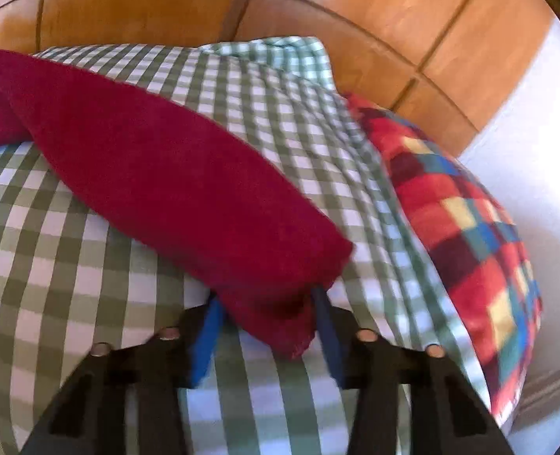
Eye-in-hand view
### Give the depth of the spot at pixel (187, 33) relative to the camera. Give it in millimeters.
269 millimetres

### Give the depth of the spot at pixel (386, 73) relative to the camera. Give it in millimeters.
394 millimetres

### Give the depth of the spot at pixel (139, 272) relative to the camera. Give it in millimeters.
103 millimetres

